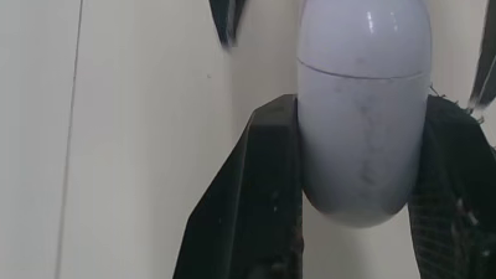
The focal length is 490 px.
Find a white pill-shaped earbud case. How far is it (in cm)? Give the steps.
Position in the image: (362, 98)
Edges: (298, 91), (428, 95)
Apparent size = √((428 − 298)² + (95 − 91)²) = 130 px
Physical size ≈ 2.0 cm
Distance from the camera = focal length × physical size ÷ apparent size = 490 × 2.0 ÷ 130 = 7.5 cm
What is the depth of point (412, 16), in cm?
7.2
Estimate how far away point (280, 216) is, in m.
0.062
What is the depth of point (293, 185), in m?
0.065
